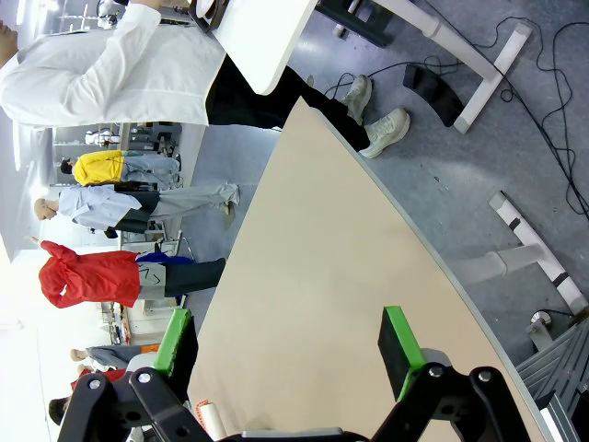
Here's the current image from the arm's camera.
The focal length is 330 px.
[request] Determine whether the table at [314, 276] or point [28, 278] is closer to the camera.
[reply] The table at [314, 276]
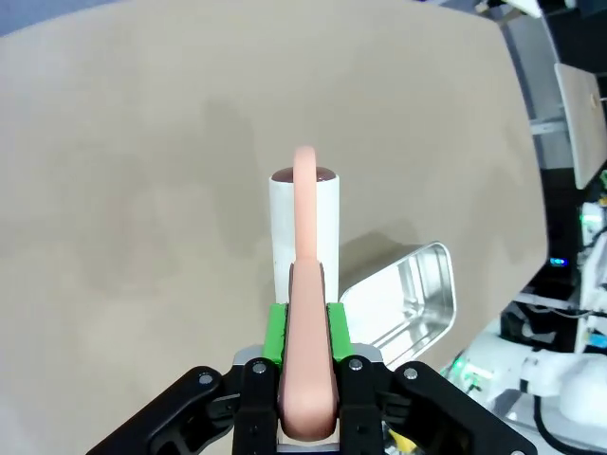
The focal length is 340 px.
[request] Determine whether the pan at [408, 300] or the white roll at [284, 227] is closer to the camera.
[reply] The white roll
